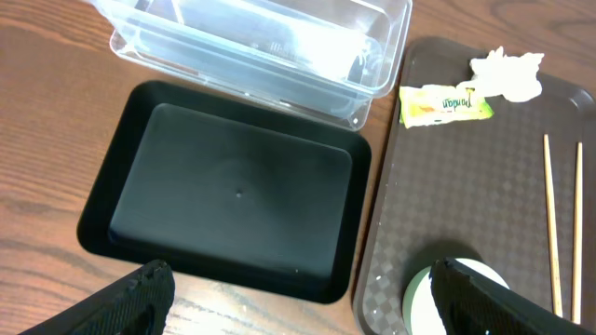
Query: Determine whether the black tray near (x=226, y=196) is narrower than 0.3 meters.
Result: Yes.
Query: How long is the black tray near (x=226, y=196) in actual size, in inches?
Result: 10.9 inches.
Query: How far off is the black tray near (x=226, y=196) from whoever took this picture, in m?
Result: 0.343 meters.
